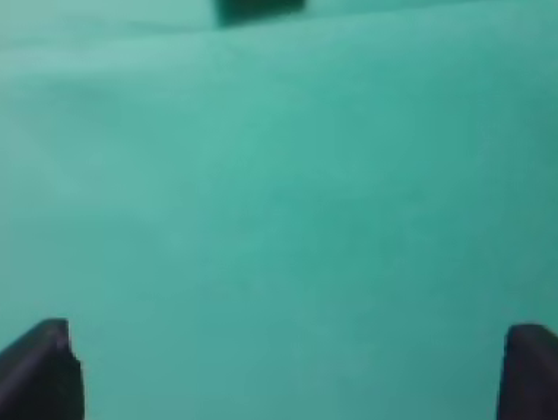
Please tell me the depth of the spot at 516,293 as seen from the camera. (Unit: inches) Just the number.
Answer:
9.7
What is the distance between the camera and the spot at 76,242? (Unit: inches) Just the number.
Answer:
9.8
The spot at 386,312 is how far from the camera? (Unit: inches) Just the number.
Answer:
9.7
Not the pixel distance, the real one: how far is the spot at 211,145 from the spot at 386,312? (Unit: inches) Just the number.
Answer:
3.2
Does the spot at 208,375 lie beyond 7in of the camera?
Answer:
Yes
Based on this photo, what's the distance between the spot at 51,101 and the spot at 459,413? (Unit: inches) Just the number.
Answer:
6.9
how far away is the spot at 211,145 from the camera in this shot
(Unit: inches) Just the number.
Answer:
9.6
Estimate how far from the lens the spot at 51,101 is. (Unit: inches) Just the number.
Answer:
9.6
